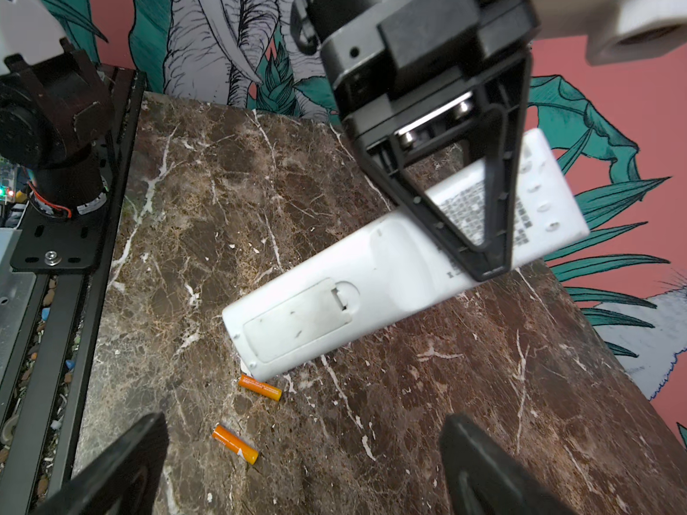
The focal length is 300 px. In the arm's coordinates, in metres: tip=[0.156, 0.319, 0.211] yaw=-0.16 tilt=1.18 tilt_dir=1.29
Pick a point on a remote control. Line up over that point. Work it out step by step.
Remote control: at (339, 307)
Going straight down, the gripper lands at: (229, 487)
Error right in the picture ≈ 0.029 m
Error up in the picture ≈ 0.059 m
Picture right, in the arm's axes = (cos(yaw), sin(yaw)) = (cos(-0.16), sin(-0.16)) = (0.987, -0.159)
Picture up, in the arm's axes = (-sin(yaw), cos(yaw)) = (0.159, 0.987)
Move = error right × picture right + error up × picture up = 0.029 × (0.987, -0.159) + 0.059 × (0.159, 0.987) = (0.038, 0.054) m
Goal = tip + move = (0.156, 0.319) + (0.038, 0.054) = (0.194, 0.373) m
Length of the move = √(0.038² + 0.054²) = 0.066 m
Lined up before moving (within 0.02 m)? 0.066 ≥ 0.02, so no
